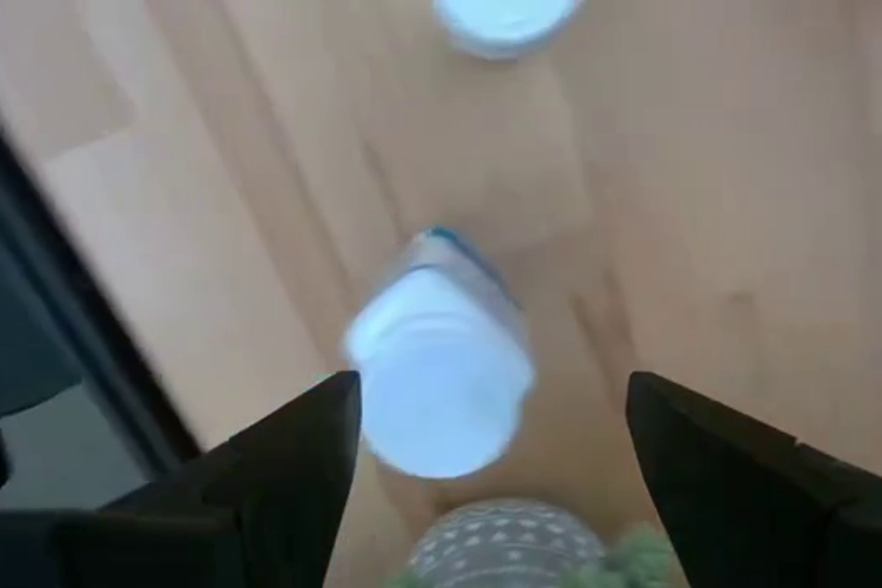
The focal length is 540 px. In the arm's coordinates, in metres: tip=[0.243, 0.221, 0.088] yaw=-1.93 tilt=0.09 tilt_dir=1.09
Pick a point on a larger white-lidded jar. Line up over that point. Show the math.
Larger white-lidded jar: at (435, 336)
Spot straight below the gripper: (511, 374)
Gap right in the image ≈ -0.016 m
Gap up in the image ≈ 0.008 m
Image right, in the arm's axes = (cos(yaw), sin(yaw)) = (cos(-1.93), sin(-1.93)) = (-0.352, -0.936)
Image up, in the arm's axes = (-sin(yaw), cos(yaw)) = (0.936, -0.352)
Move = gap right × image right + gap up × image up = -0.016 × (-0.352, -0.936) + 0.008 × (0.936, -0.352) = (0.013, 0.012) m
New position = tip + move = (0.243, 0.221) + (0.013, 0.012) = (0.256, 0.233) m
Distance to move = √(0.013² + 0.012²) = 0.018 m
Lined up already (within 0.02 m)? 0.018 < 0.02, so yes
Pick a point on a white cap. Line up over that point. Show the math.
White cap: at (498, 27)
Spot straight below the gripper: (511, 374)
Gap right in the image ≈ -0.004 m
Gap up in the image ≈ 0.071 m
Image right, in the arm's axes = (cos(yaw), sin(yaw)) = (cos(-1.93), sin(-1.93)) = (-0.352, -0.936)
Image up, in the arm's axes = (-sin(yaw), cos(yaw)) = (0.936, -0.352)
Move = gap right × image right + gap up × image up = -0.004 × (-0.352, -0.936) + 0.071 × (0.936, -0.352) = (0.068, -0.021) m
New position = tip + move = (0.243, 0.221) + (0.068, -0.021) = (0.311, 0.200) m
Distance to move = √(0.068² + (-0.021)²) = 0.071 m
Lined up already (within 0.02 m)? 0.071 ≥ 0.02, so no
